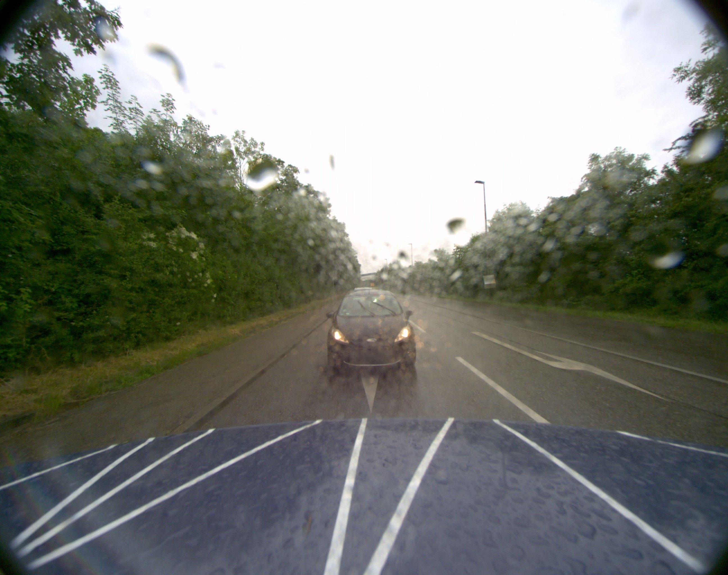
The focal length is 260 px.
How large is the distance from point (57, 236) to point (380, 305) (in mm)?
7659

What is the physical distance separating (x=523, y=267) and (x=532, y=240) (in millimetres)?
1854

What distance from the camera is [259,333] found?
32.5ft

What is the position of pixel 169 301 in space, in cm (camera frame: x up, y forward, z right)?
(-31, 689, -529)

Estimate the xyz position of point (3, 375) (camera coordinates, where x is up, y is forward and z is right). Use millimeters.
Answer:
(-1251, 3743, -5300)

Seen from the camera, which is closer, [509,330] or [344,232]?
[509,330]

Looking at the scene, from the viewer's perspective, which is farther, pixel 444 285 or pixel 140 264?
pixel 444 285

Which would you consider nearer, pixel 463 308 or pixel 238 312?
pixel 238 312

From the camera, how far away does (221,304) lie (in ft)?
31.3

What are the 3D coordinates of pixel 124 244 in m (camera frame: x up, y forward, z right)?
(1.08, 6.01, -5.66)

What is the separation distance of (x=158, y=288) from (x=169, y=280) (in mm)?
747

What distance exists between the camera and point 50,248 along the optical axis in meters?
5.50

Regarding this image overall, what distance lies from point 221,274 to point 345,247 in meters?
28.2

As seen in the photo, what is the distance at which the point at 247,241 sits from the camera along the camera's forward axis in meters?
13.9

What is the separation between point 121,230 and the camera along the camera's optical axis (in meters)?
6.42

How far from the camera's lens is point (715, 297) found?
9015mm

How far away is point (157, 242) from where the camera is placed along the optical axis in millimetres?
7415

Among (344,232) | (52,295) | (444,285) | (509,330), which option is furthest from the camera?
(344,232)

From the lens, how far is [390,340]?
4968mm

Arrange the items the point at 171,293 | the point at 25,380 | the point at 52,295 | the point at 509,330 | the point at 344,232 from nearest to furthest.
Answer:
the point at 25,380 → the point at 52,295 → the point at 171,293 → the point at 509,330 → the point at 344,232

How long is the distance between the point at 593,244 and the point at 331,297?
2719 cm

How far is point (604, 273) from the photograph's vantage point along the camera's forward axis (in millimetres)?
11754

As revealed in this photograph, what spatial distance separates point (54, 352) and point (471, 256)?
27103 millimetres
